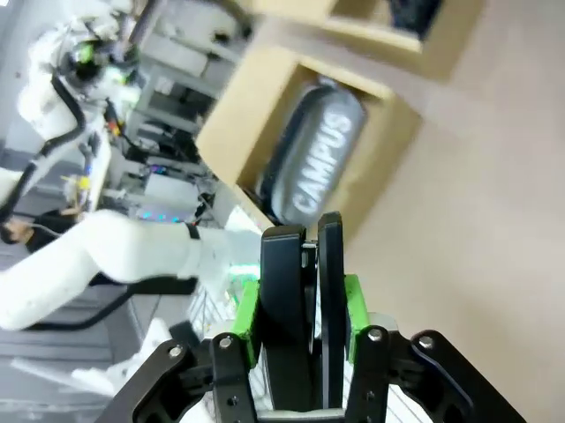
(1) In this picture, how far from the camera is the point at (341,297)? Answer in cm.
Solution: around 13 cm
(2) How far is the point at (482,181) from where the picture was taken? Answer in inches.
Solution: around 13 in
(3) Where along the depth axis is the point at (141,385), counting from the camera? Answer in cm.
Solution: around 9 cm
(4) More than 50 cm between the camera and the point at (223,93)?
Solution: yes
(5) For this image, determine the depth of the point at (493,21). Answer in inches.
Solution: around 12 in
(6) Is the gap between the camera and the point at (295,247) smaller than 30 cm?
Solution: yes
